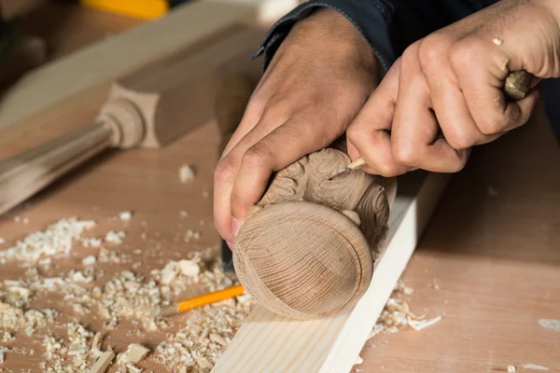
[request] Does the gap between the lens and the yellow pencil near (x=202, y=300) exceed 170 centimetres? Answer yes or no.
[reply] No
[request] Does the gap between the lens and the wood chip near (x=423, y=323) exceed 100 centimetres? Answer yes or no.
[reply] No
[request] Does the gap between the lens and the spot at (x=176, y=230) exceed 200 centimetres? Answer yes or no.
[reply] No
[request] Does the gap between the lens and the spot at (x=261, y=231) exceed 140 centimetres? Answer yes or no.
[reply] No
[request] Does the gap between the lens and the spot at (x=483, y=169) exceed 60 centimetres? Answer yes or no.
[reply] Yes
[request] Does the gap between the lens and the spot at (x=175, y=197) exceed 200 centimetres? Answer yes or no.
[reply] No
